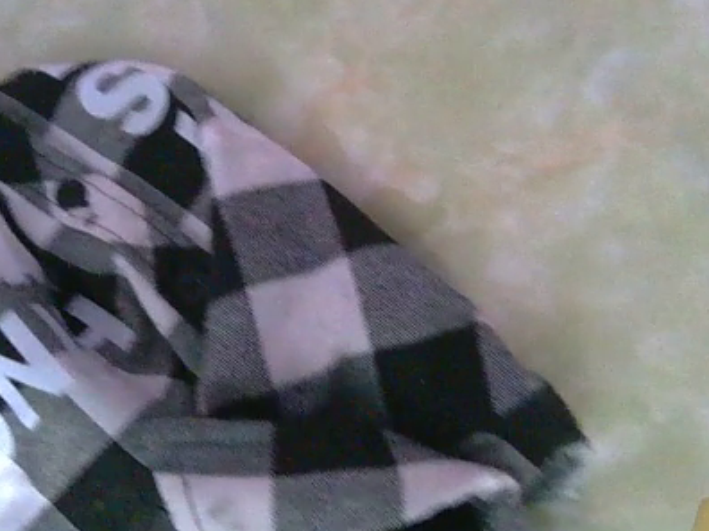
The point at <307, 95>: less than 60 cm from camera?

Yes.

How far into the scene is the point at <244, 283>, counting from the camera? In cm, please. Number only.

23.7

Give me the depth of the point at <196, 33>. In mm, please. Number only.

290

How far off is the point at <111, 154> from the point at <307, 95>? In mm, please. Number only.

84

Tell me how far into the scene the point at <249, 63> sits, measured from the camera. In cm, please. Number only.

28.1

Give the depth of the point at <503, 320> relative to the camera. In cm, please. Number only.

24.8

